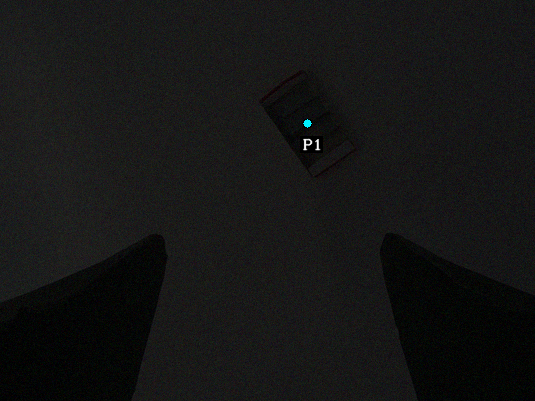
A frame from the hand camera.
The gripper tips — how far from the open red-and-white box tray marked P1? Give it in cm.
Distance from the claw tips to the open red-and-white box tray marked P1 is estimated at 13.4 centimeters.
